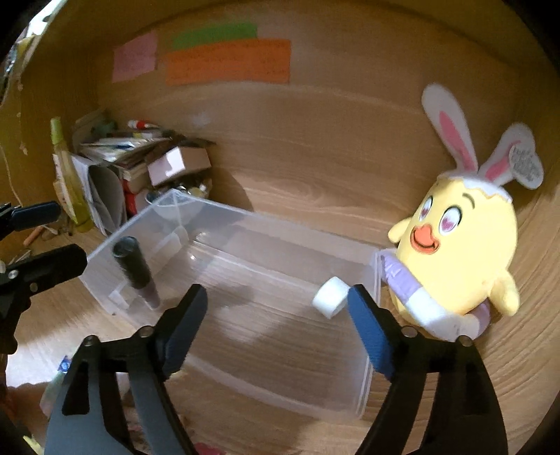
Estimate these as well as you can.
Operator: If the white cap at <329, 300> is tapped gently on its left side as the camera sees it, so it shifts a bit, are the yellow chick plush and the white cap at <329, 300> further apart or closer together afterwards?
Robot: Closer together
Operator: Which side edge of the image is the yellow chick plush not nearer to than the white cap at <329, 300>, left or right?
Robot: Left
